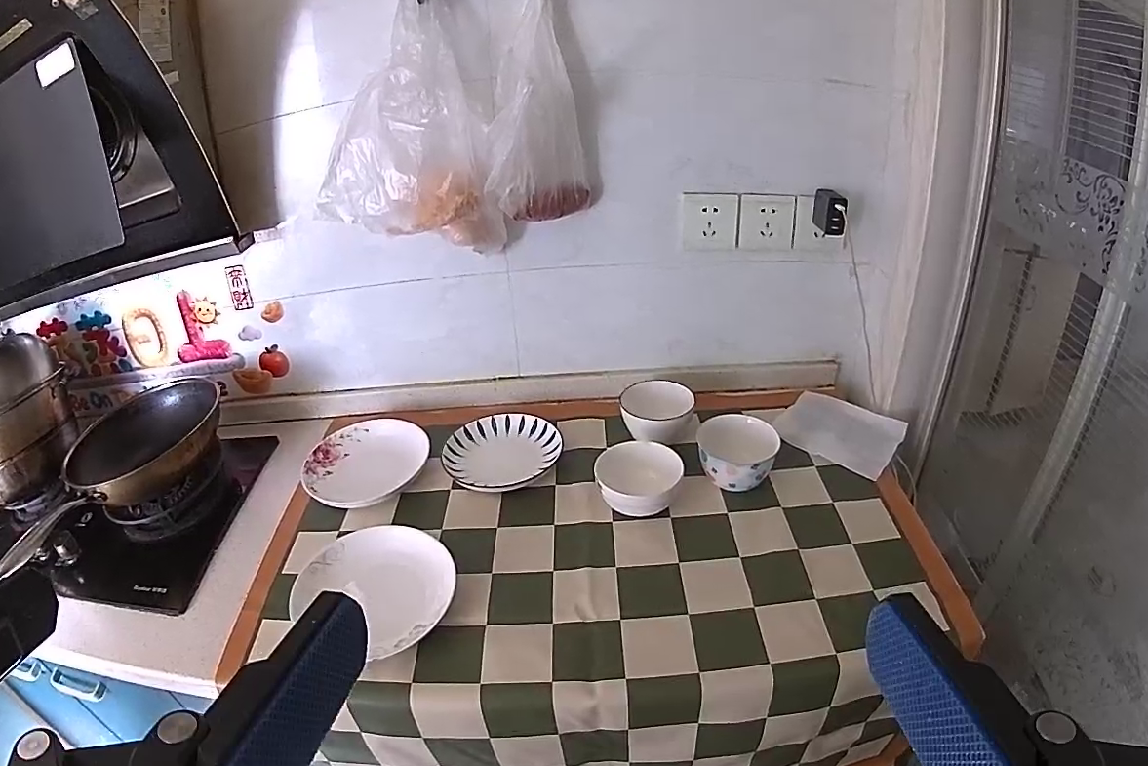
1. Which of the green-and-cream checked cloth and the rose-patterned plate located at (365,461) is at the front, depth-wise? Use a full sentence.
Comparing the green-and-cream checked cloth and the rose-patterned plate located at (365,461), the smaller distance from the camera belongs to the green-and-cream checked cloth.
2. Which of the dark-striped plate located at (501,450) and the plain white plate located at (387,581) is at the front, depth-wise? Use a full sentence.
Comparing the dark-striped plate located at (501,450) and the plain white plate located at (387,581), the smaller distance from the camera belongs to the plain white plate.
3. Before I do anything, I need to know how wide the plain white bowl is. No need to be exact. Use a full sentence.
Measured across, the plain white bowl comes to 12 centimetres.
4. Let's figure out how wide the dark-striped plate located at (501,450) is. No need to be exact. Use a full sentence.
Edge to edge, the dark-striped plate located at (501,450) spans 18 centimetres.
